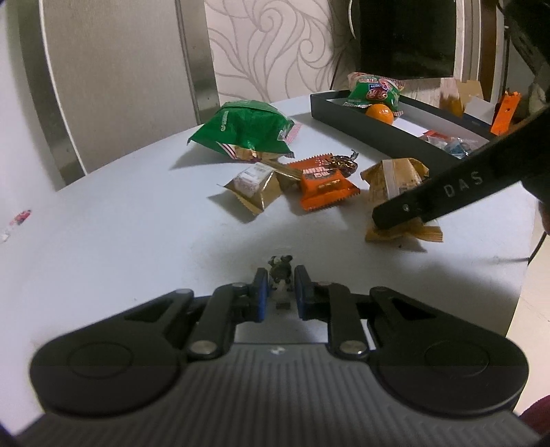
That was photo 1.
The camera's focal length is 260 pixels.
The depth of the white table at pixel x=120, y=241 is 21.5 centimeters.
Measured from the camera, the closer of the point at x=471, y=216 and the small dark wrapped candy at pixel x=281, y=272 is the small dark wrapped candy at pixel x=281, y=272.
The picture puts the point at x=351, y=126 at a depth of 34.5 centimeters.
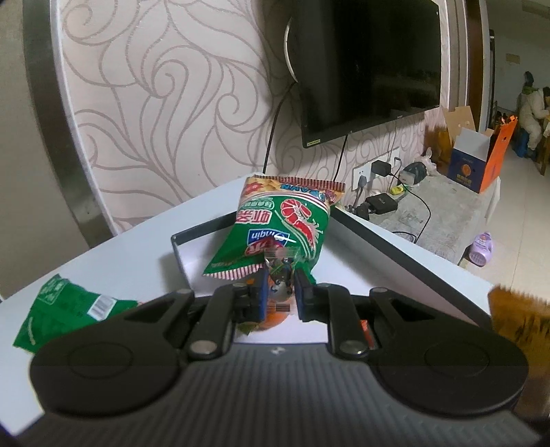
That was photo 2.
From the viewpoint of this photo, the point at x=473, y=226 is 86.1 centimeters away.
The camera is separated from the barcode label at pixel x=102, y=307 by 17.6 centimeters.
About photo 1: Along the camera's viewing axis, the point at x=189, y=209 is 24.4 centimeters out.
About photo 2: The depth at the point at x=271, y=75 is 53.3 centimeters.
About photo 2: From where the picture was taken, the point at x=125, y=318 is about 6.6 centimeters away.
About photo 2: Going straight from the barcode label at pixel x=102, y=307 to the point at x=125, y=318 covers 16.2 centimeters.
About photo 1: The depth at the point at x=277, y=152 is 28.8 centimeters.
